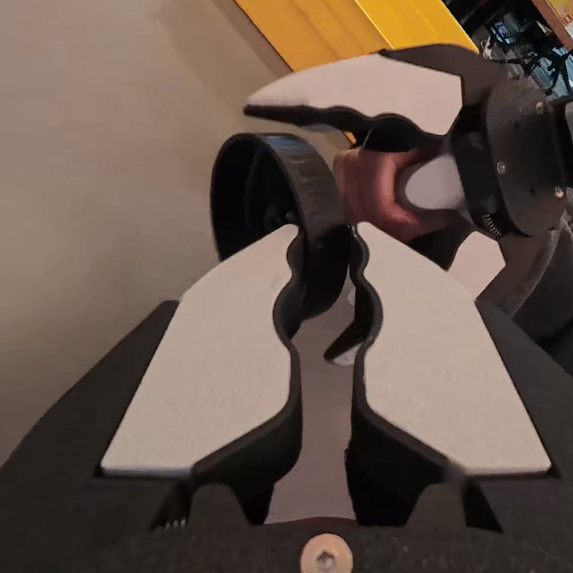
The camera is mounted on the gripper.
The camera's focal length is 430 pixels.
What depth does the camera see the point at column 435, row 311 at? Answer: It's roughly 8.9cm from the lens.
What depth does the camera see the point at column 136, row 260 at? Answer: It's roughly 28.0cm from the lens.
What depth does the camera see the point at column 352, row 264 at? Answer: It's roughly 12.2cm from the lens.
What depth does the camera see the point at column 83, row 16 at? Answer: It's roughly 32.9cm from the lens.
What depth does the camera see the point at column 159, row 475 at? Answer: It's roughly 6.6cm from the lens.
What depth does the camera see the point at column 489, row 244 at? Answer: It's roughly 17.9cm from the lens.
